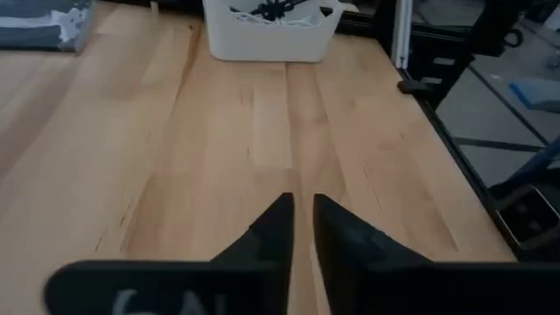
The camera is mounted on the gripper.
(1) Given the spot at pixel (403, 171) and the spot at pixel (84, 18), return the one closer to the camera.
Solution: the spot at pixel (403, 171)
(2) Given the spot at pixel (373, 80) and the spot at pixel (456, 244), return the one closer to the camera.
Solution: the spot at pixel (456, 244)
(3) Along the viewing direction, how far away is the spot at pixel (453, 210) in mm?
Solution: 283 mm
(4) Give the depth of the spot at pixel (122, 140) relative to the camera. Answer in mm.
Solution: 274 mm
(5) depth of the spot at pixel (269, 153)
Answer in mm.
Solution: 295 mm
(6) How long would a straight line from the spot at pixel (453, 210) to the spot at pixel (269, 153) be in mm?
Solution: 195 mm
(7) How far is the spot at pixel (403, 171) to the spot at pixel (84, 18) in mm?
Solution: 483 mm
